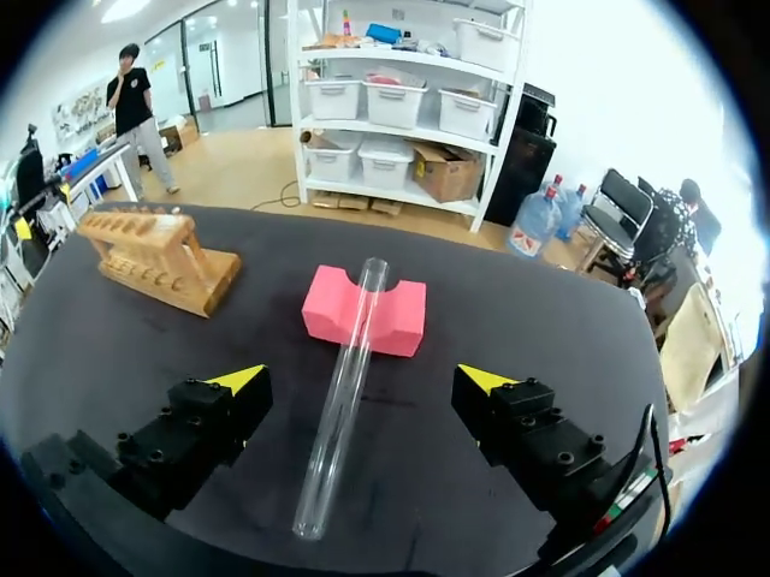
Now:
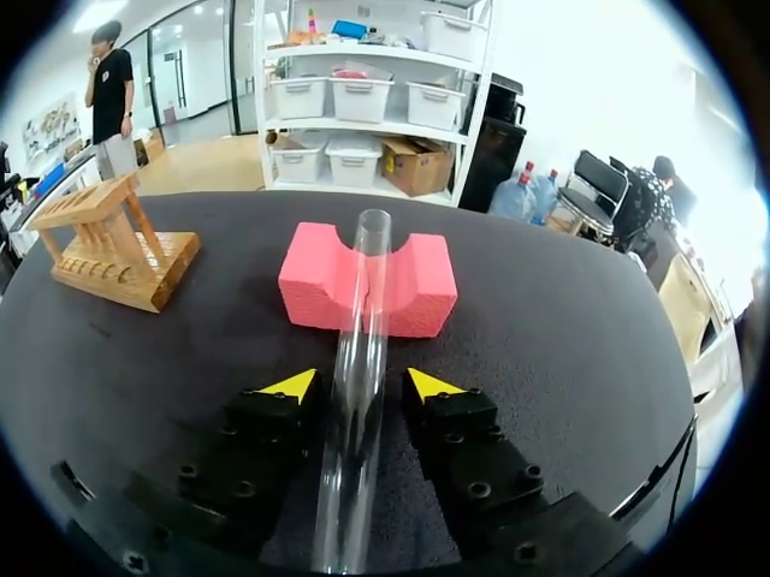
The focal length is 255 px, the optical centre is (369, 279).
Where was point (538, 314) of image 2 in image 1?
[507, 346]
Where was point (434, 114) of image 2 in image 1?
[466, 123]
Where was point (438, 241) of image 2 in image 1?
[420, 288]
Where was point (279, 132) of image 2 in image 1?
[313, 131]
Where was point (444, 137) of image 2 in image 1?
[474, 147]
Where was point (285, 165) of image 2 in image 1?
[319, 163]
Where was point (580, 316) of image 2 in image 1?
[551, 351]
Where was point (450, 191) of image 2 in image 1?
[478, 199]
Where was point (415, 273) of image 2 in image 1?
[396, 313]
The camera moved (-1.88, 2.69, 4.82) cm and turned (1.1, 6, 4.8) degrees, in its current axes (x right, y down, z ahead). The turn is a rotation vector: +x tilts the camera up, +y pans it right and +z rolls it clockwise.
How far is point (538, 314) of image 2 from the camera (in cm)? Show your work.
In image 1: (507, 346)
Lens distortion: too large to triangulate
Depth ≈ 15.3 cm
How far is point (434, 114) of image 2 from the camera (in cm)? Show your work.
In image 1: (466, 123)
Lens distortion: too large to triangulate
Depth ≈ 106.3 cm
